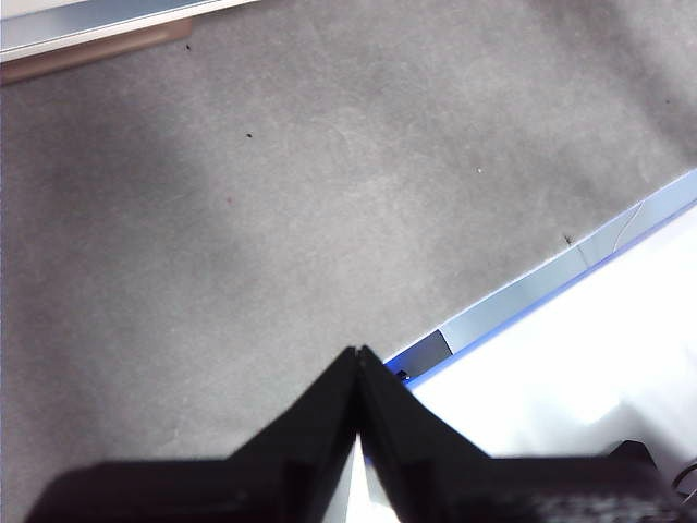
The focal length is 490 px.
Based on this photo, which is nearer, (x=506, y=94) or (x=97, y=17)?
(x=97, y=17)

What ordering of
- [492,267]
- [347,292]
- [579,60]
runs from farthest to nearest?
[579,60] > [492,267] > [347,292]

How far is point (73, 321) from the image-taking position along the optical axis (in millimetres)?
291

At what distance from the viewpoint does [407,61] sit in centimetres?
40.3

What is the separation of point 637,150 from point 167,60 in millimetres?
416

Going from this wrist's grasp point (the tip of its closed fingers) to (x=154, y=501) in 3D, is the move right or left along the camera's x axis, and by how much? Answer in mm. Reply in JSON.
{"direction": "left", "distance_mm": 22}

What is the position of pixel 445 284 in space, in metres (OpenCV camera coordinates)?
(0.068, 0.017, 0.376)

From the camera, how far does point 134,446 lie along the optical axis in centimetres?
28.9

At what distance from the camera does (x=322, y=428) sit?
8.8cm

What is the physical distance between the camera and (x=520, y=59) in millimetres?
442

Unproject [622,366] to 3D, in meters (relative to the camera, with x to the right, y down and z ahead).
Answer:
(0.225, 0.089, 0.422)

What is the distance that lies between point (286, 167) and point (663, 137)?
37.5 centimetres

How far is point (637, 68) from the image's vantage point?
0.489 m

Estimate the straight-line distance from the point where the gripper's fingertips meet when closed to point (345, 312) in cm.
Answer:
22.3

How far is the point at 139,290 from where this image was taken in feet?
1.003

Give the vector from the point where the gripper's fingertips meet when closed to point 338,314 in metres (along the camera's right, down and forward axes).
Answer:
(-0.014, 0.007, 0.221)

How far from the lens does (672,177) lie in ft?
1.563

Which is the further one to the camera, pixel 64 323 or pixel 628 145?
pixel 628 145

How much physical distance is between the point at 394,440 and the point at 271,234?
0.269m

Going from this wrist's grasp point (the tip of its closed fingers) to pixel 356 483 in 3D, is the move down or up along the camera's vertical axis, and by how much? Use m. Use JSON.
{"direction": "down", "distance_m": 0.111}

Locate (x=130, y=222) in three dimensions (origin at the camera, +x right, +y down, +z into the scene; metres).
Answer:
(-0.142, -0.025, 0.311)

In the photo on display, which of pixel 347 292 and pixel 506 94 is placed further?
pixel 506 94

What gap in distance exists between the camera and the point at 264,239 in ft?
1.106

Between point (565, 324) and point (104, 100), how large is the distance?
0.382 meters

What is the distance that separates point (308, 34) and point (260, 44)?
0.129 feet

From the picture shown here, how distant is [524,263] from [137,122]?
0.304 metres

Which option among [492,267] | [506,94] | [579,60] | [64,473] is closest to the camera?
[64,473]
